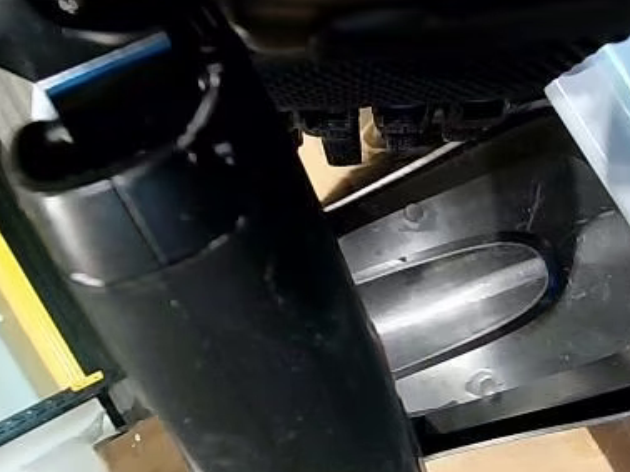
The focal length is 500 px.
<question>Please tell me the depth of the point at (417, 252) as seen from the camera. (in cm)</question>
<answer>22.9 cm.</answer>
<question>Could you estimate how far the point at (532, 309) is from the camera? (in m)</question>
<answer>0.206 m.</answer>
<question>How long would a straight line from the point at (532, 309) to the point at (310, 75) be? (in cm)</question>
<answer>17.5 cm.</answer>
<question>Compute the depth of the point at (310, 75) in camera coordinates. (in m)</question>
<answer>0.067 m.</answer>
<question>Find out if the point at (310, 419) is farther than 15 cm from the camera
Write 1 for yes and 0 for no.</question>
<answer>0</answer>
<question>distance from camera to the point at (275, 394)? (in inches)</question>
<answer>2.5 in.</answer>
